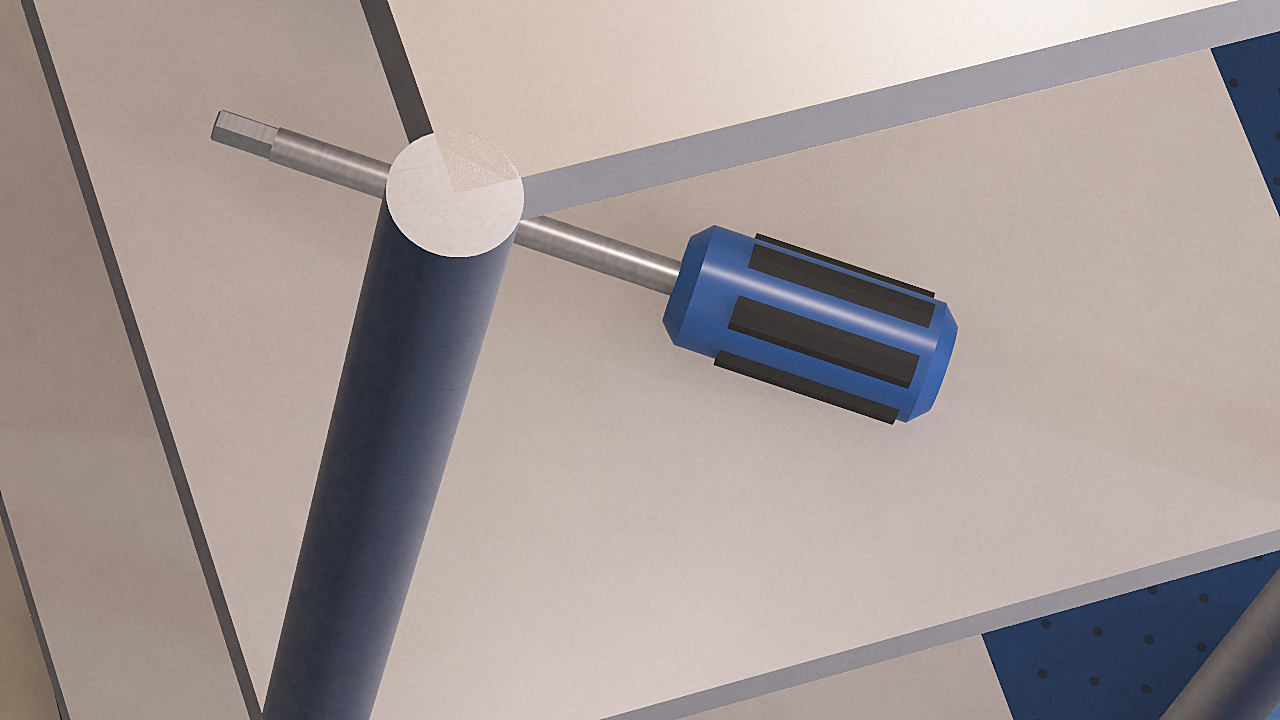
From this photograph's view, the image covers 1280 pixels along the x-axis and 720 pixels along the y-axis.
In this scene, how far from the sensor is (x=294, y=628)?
636mm

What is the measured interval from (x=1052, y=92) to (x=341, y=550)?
0.753ft

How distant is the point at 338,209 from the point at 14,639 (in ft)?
1.517

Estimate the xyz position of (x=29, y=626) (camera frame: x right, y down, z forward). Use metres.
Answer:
(-0.157, 0.069, 1.202)

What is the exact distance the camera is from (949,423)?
76.3 centimetres

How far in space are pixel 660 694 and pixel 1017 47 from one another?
22.6cm

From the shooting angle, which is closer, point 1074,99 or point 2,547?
point 1074,99

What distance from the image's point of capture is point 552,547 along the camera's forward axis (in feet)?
2.442

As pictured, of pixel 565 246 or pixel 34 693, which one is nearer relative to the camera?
pixel 565 246

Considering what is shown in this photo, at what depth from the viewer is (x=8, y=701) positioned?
119.3 centimetres

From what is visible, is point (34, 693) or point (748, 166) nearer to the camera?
point (748, 166)

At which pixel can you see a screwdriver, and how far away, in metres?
[722, 294], 0.743 metres

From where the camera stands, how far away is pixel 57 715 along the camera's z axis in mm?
1194

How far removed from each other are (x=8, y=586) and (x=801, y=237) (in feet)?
1.572

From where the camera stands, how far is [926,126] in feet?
2.570

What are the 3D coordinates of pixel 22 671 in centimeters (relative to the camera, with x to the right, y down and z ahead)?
(-15.8, 8.0, 119.7)

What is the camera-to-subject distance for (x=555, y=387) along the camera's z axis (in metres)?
0.755

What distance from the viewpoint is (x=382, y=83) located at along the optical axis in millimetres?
771
